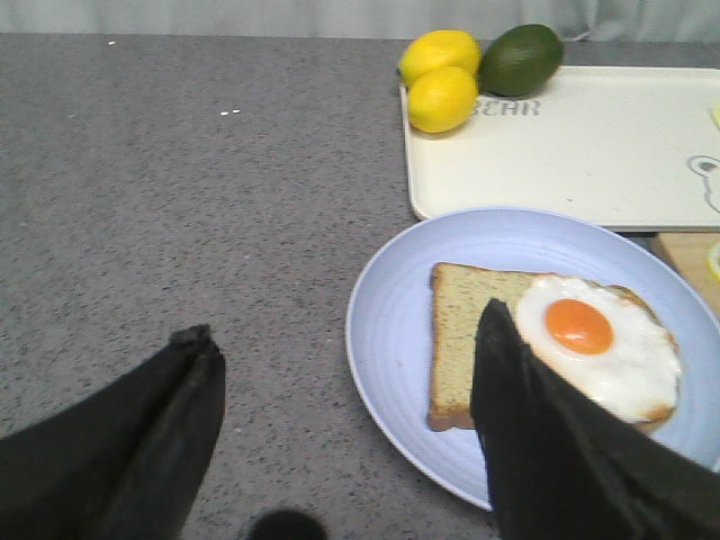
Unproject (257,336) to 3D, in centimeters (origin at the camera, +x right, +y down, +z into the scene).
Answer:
(-6.8, 6.0, 36.0)

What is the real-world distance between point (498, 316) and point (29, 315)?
362 mm

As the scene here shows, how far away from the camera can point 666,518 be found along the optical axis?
63mm

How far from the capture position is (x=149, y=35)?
69.0 cm

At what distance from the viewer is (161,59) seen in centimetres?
64.4

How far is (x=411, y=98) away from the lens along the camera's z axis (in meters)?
0.515

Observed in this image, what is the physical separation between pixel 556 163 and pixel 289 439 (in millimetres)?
345

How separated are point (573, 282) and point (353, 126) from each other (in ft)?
0.902

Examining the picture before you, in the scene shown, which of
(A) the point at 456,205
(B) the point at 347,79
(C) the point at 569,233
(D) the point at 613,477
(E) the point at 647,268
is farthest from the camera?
(B) the point at 347,79

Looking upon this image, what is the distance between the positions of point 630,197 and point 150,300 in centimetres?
39.2

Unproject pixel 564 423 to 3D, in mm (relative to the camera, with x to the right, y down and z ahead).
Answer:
(30, 26, 81)

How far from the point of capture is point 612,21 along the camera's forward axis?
68.7 cm

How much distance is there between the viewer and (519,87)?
0.564 m

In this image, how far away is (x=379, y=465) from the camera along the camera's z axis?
11.79 inches

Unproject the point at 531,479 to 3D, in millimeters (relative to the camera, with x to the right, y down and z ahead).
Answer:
(28, 38, 90)

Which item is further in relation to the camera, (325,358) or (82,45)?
(82,45)

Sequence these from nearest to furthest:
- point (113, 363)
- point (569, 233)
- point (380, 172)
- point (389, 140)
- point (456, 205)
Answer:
point (113, 363) → point (569, 233) → point (456, 205) → point (380, 172) → point (389, 140)

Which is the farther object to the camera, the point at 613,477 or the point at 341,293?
the point at 341,293

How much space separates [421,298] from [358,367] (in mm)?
84

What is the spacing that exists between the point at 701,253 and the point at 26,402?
456 mm

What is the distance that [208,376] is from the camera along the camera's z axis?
0.101m

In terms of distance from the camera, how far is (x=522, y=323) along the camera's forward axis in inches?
13.07
